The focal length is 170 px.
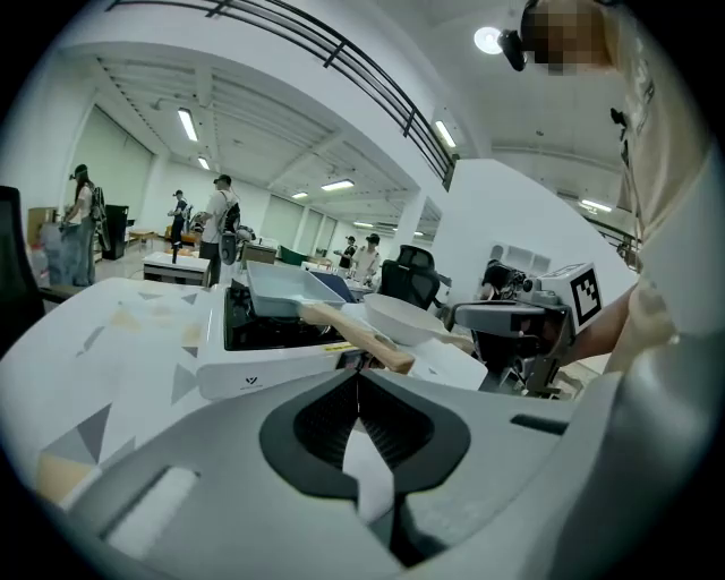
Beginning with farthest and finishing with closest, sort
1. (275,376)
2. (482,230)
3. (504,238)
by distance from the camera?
(482,230) > (504,238) > (275,376)

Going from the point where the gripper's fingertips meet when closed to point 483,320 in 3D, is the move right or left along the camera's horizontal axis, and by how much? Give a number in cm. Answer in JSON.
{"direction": "right", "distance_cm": 12.3}

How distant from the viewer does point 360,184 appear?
3731 mm

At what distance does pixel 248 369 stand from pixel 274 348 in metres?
0.046

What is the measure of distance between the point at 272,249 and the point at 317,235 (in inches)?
82.03

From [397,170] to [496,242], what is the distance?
6.389 ft

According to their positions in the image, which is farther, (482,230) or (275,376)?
(482,230)

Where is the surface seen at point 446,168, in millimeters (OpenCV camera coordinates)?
(1887, -2586, 3110)

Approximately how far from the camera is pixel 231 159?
10.806 feet

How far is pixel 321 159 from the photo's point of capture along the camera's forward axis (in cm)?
292.3

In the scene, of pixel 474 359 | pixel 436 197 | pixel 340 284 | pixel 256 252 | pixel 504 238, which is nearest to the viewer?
pixel 474 359

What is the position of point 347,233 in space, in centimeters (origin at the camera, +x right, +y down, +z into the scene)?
(-47.4, -176.3, 569.6)

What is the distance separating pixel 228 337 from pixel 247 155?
5.045 metres

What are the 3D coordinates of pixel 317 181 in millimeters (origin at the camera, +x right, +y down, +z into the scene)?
(-1148, -2755, 4075)

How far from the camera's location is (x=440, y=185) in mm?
2817

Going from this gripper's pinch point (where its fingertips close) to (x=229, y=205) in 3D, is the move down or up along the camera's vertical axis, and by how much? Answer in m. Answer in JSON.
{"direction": "up", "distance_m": 1.063}

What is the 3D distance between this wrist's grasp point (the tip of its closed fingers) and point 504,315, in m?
0.149

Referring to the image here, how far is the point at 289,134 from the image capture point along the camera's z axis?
7.313 feet

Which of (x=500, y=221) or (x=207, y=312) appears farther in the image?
(x=500, y=221)

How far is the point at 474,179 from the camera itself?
2676 mm

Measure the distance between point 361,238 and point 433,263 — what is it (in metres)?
5.018

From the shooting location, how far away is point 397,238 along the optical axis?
9.249 feet

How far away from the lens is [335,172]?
11.228 ft

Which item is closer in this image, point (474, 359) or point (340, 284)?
point (474, 359)

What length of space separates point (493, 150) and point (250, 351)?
291.20 inches

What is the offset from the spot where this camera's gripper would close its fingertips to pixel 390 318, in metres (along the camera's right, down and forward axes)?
(0.077, 0.044, 0.379)

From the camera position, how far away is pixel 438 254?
306.4 centimetres
